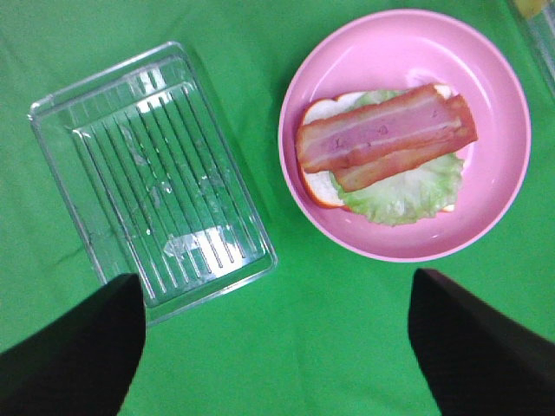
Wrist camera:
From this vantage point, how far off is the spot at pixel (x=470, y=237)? 361 mm
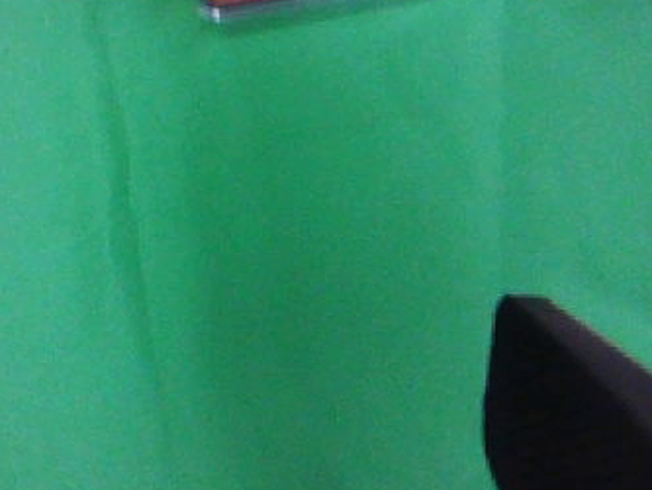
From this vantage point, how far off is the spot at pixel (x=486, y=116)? 423 mm
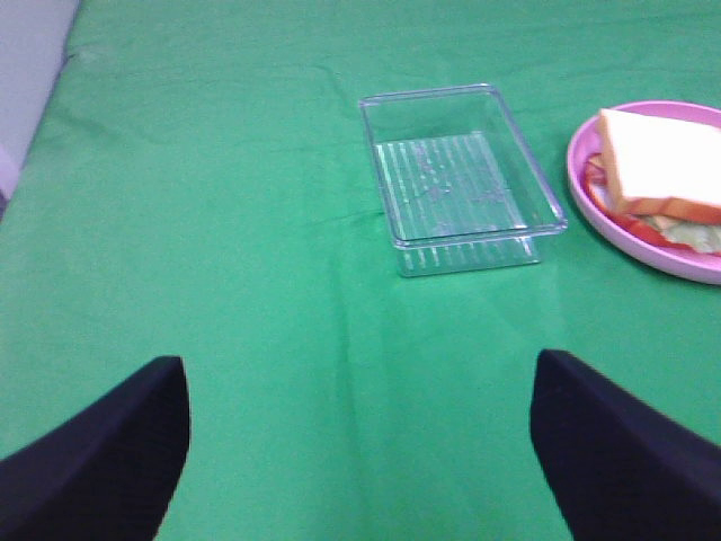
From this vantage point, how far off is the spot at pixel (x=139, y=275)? 455 mm
